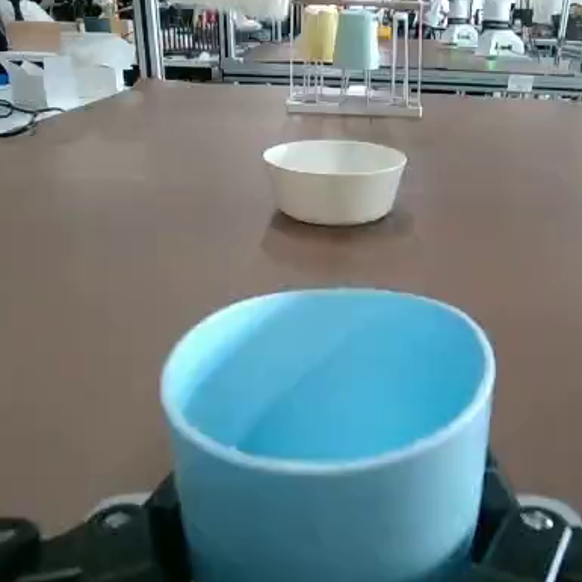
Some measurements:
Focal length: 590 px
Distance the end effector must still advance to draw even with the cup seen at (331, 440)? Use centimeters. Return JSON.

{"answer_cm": 0.7}

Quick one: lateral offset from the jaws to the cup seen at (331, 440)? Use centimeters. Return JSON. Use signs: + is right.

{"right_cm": -0.5}

